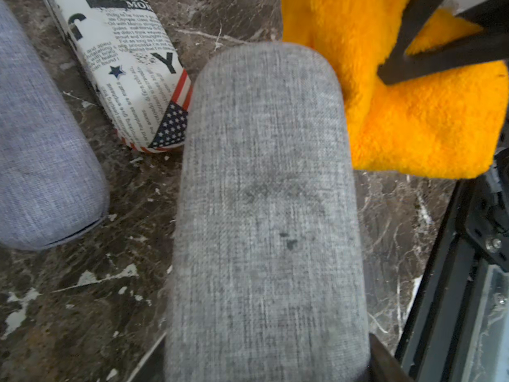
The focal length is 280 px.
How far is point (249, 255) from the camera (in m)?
0.08
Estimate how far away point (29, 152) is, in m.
0.14
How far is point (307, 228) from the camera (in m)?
0.08
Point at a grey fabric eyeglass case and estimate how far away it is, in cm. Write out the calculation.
Location: (265, 224)
Edges: (174, 240), (360, 240)
Span in the image = 360 - 174 = 186 px
Real span ≈ 5.6 cm
Distance from the camera = focal length × real span / span in the image = 280 × 5.6 / 186 = 8.4 cm
